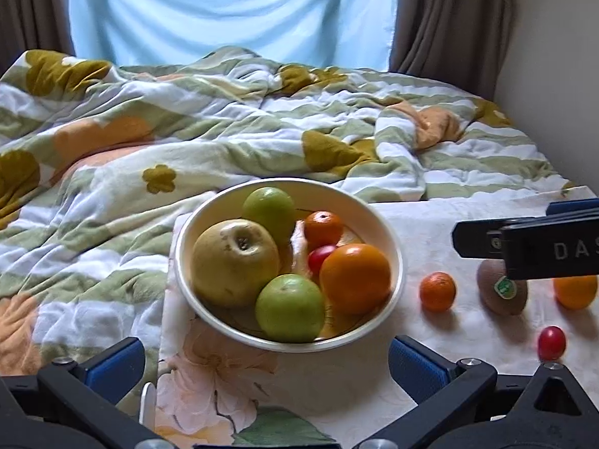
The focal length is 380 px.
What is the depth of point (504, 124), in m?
0.974
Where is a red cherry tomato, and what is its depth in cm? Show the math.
Pixel: (312, 266)
Edges: (309, 270), (327, 245)
Apparent span = sqrt((327 - 309)^2 + (270 - 245)^2) = 31 px
Physical span ≈ 2.6 cm
Depth = focal length * physical span / apparent span = 380 * 2.6 / 31 = 31.9 cm
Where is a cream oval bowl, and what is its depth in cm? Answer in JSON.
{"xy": [310, 195], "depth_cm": 38.0}
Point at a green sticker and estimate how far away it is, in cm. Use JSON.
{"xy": [502, 289], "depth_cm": 29.0}
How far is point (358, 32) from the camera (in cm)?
133.0
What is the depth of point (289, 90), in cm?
104.9
